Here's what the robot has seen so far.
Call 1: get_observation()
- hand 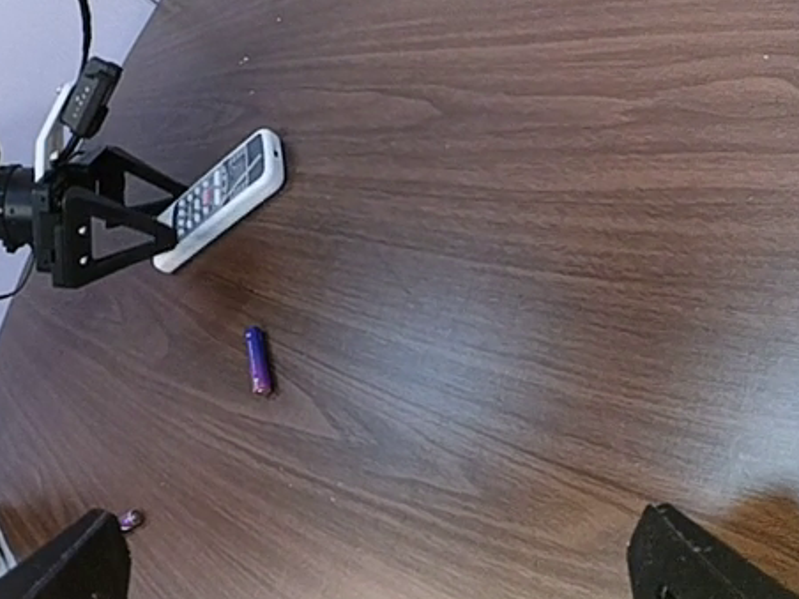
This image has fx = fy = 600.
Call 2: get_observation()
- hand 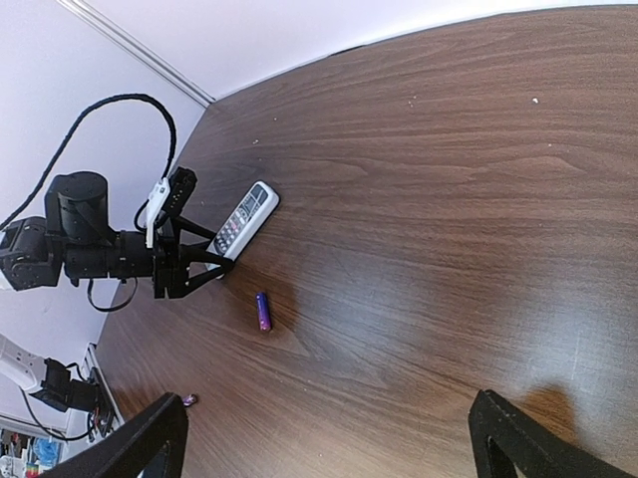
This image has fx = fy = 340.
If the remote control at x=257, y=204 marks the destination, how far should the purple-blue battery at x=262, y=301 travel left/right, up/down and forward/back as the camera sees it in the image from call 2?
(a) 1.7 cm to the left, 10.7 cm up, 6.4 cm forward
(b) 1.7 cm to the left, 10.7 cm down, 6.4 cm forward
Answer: (a)
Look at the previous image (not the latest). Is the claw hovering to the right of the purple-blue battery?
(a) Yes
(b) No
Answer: (a)
